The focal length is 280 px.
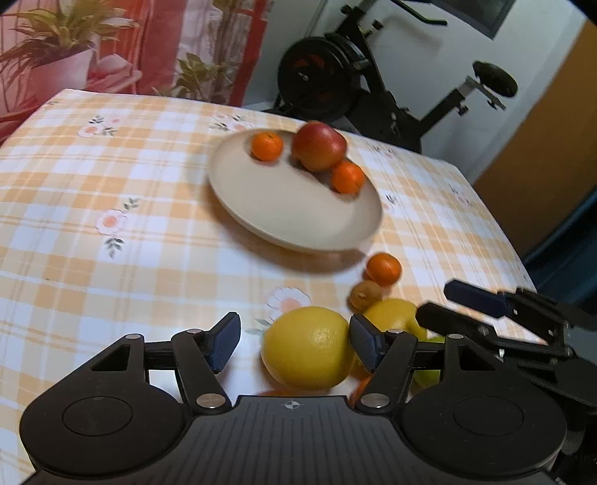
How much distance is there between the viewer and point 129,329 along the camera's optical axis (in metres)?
0.170

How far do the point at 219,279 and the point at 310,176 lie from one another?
181 mm

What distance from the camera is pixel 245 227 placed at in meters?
0.234

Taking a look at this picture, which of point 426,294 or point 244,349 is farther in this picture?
point 426,294

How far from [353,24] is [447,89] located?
554mm

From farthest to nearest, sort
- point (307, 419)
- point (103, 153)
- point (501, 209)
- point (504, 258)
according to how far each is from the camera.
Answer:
point (501, 209) → point (504, 258) → point (103, 153) → point (307, 419)

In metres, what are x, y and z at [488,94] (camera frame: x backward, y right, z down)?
(-0.770, 0.782, -0.628)

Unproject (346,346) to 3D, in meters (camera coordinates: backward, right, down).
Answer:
(-0.141, 0.029, 0.050)

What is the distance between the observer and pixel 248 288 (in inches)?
8.79

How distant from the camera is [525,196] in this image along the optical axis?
641 millimetres

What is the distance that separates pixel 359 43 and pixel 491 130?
0.763 m

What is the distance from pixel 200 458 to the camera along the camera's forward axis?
0.042 m

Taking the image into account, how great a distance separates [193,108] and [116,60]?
298 millimetres

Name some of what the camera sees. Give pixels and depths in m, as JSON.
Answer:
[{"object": "plate", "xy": [295, 220], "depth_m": 0.280}, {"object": "lemon", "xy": [308, 347], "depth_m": 0.137}]

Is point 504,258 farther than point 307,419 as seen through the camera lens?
Yes

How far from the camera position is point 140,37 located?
0.409m

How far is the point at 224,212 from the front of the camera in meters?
0.262

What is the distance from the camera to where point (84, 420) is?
0.142 feet
